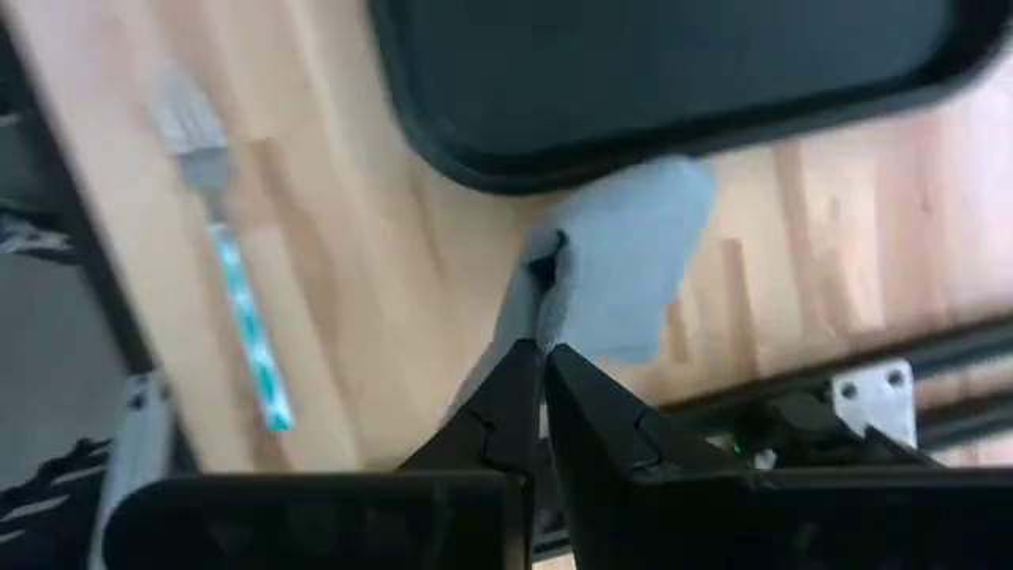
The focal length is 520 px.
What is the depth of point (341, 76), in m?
0.284
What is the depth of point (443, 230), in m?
0.306
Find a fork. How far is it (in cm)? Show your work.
Position in the image: (184, 113)
Opposite edges: (170, 73), (284, 384)
Apparent span = sqrt((284 - 170)**2 + (384 - 73)**2) = 331 px
Actual span ~ 18.7 cm
Depth = focal length * actual span / apparent span = 520 * 18.7 / 331 = 29.4 cm
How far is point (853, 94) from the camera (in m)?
0.294
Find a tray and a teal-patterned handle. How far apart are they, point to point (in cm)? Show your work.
Tray: pixel (550, 89), depth ~ 29.0 cm
Teal-patterned handle: pixel (261, 364), depth ~ 31.2 cm
Difference in the image plane ~ 23.5 cm
Depth difference = 31.2 - 29.0 = 2.2 cm
Distance = sqrt(difference in the image plane**2 + depth difference**2) = sqrt(23.5**2 + 2.2**2) = 23.6 cm
